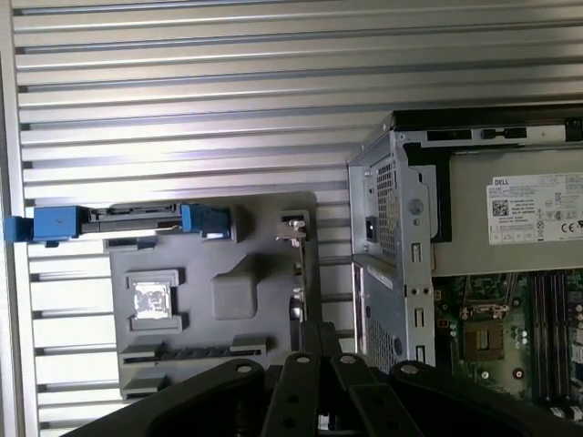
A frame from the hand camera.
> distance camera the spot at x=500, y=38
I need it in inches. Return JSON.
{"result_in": 14.7}
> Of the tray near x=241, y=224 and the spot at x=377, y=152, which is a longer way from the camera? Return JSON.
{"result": "tray near x=241, y=224"}
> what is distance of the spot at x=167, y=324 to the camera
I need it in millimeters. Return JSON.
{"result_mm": 365}
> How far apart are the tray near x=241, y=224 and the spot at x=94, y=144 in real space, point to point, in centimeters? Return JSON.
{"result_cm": 17.9}
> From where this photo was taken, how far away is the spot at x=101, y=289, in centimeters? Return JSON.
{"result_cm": 37.8}
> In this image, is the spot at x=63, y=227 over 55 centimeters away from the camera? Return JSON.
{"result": false}
